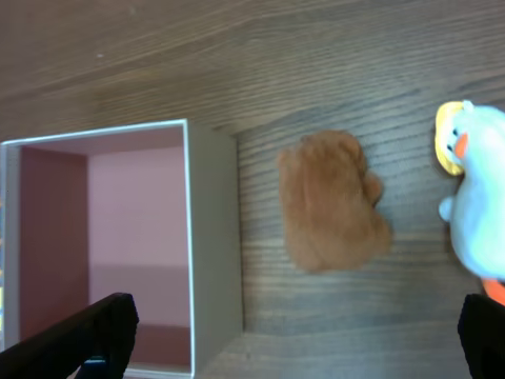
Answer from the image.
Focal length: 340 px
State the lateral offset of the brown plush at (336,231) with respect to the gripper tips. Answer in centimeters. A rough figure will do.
right by 3 centimeters
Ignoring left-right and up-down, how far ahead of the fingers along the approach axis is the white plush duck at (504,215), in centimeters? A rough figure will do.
approx. 11 centimeters
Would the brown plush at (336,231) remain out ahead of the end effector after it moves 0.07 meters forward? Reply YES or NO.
YES
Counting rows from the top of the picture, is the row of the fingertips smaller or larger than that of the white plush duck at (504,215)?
larger
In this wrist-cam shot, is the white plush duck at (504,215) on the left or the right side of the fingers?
right
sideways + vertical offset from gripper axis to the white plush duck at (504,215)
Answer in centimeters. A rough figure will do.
right by 13 centimeters, down by 3 centimeters
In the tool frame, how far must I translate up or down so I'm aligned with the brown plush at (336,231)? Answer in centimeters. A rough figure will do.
down by 6 centimeters
